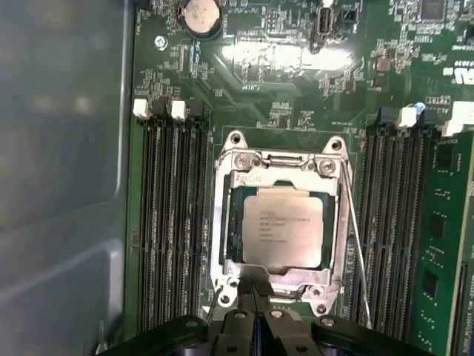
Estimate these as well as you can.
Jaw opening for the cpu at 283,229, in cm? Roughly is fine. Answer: 4
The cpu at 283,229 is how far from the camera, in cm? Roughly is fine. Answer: 16
